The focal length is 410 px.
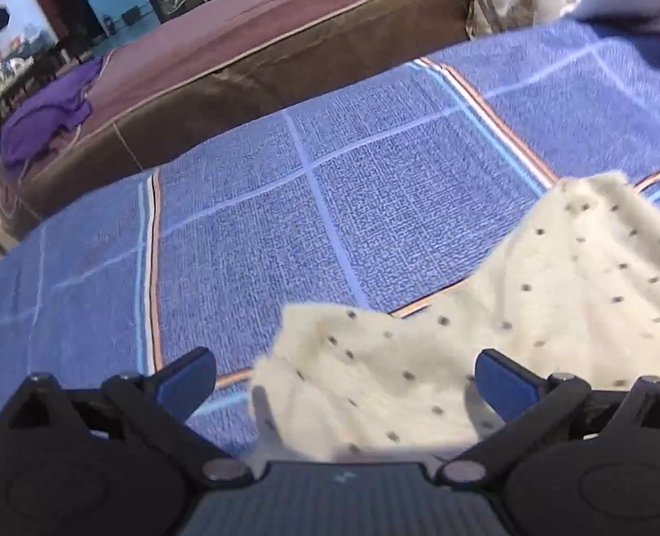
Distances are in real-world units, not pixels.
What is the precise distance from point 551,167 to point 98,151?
2.450ft

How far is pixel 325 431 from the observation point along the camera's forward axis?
0.185m

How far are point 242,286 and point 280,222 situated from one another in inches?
2.29

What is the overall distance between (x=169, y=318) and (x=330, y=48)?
2.179 ft

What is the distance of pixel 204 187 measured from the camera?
35.8 cm

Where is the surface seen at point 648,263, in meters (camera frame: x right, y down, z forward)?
(0.163, -0.001, 0.164)

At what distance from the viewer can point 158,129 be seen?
2.299 ft

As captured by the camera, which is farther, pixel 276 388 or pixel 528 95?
pixel 528 95

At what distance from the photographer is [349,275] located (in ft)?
0.878

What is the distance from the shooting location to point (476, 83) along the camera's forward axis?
334 mm

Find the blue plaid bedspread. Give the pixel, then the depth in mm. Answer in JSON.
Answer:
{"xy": [241, 206], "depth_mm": 329}

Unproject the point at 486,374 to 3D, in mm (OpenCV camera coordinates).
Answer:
(51, 35, 124)

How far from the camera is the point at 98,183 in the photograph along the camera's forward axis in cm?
70.9

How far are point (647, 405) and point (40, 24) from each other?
16.692 feet

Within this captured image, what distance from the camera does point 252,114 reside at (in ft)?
2.485

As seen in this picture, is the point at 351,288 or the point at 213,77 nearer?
the point at 351,288

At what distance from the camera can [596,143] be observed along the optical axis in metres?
0.263

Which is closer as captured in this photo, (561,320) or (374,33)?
(561,320)
